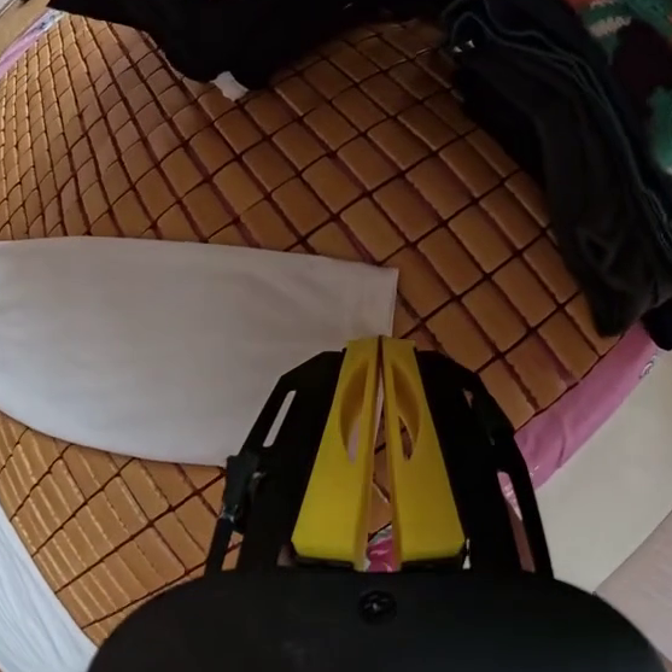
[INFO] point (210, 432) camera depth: 182 millimetres
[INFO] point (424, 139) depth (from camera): 181 millimetres
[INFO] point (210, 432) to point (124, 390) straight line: 64 millimetres
